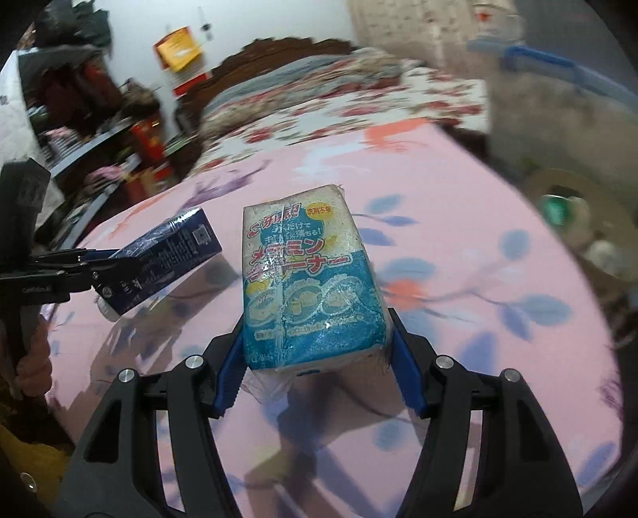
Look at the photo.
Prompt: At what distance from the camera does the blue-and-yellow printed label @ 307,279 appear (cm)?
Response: Its depth is about 9.9 centimetres.

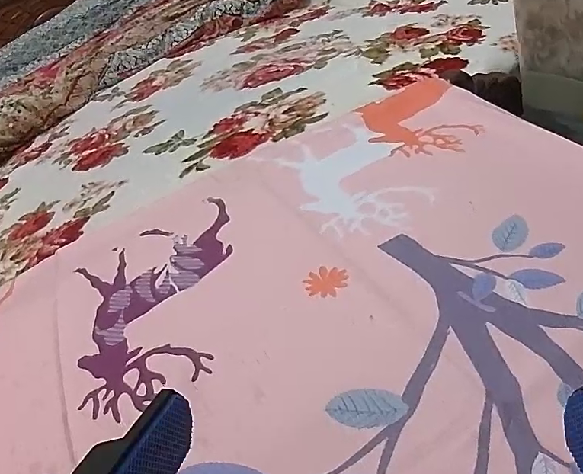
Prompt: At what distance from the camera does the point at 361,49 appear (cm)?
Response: Its depth is about 93.2 centimetres.

